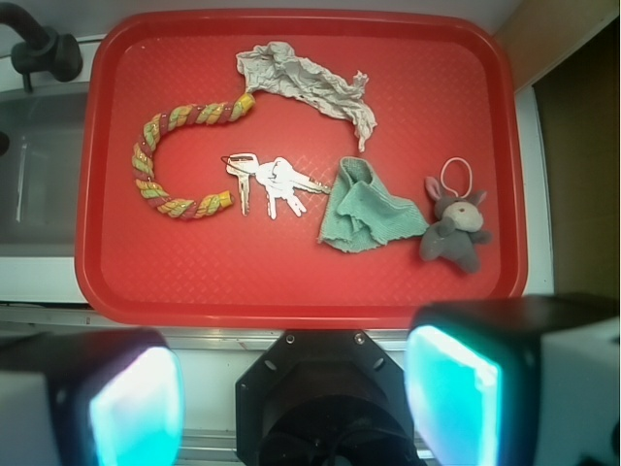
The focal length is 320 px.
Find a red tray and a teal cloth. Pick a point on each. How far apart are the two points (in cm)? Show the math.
Red tray: pixel (300, 290), depth: about 28.9 cm
Teal cloth: pixel (369, 209), depth: about 27.6 cm
Gap in the image plane: about 9.3 cm
Depth gap = 28.9 - 27.6 = 1.3 cm
Straight-line distance = sqrt(gap in the image plane^2 + depth gap^2) = sqrt(9.3^2 + 1.3^2) = 9.4 cm
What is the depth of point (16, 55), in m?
0.276
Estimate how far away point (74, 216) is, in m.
0.299
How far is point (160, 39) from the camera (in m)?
0.312
